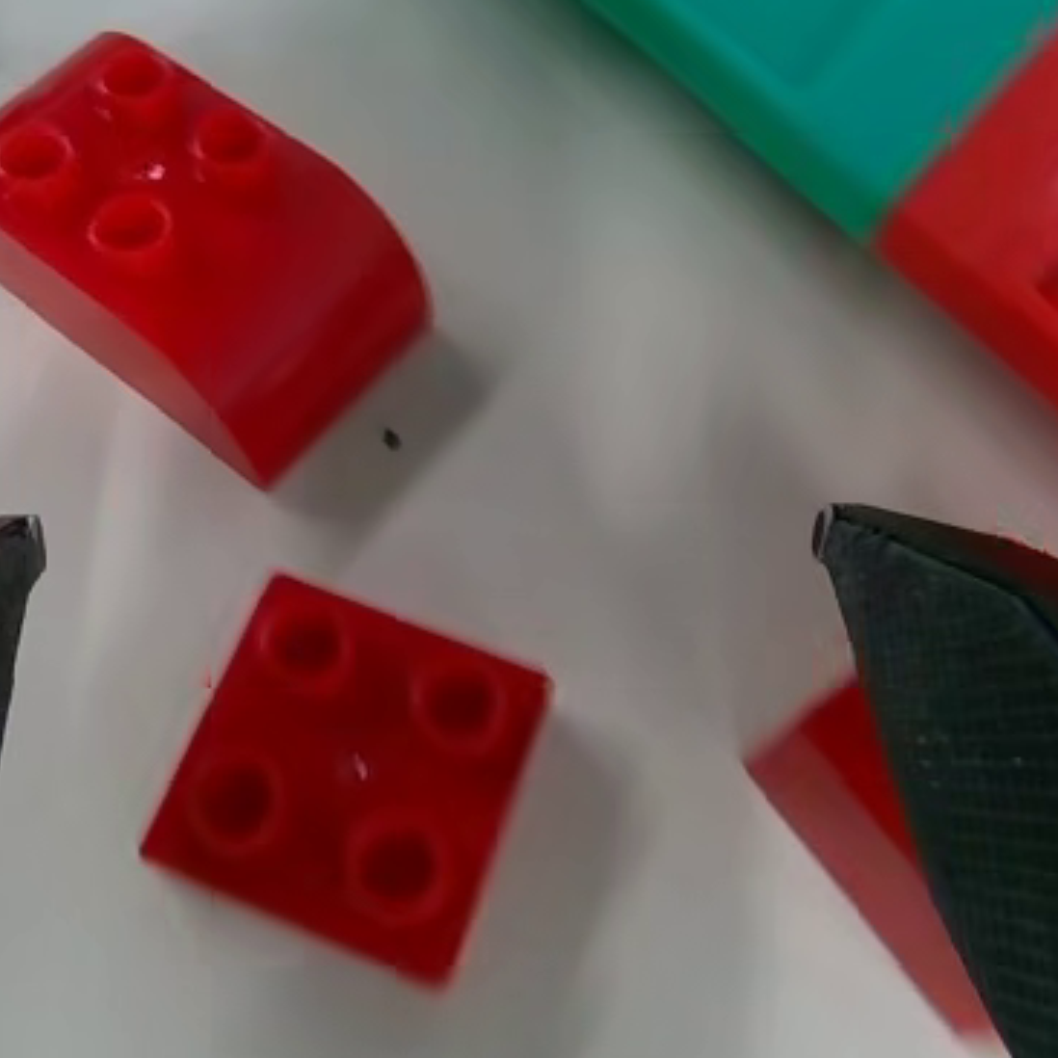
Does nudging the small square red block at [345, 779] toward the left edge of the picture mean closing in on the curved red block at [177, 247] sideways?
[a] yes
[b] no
a
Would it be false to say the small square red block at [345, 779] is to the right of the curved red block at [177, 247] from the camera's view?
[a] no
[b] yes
a
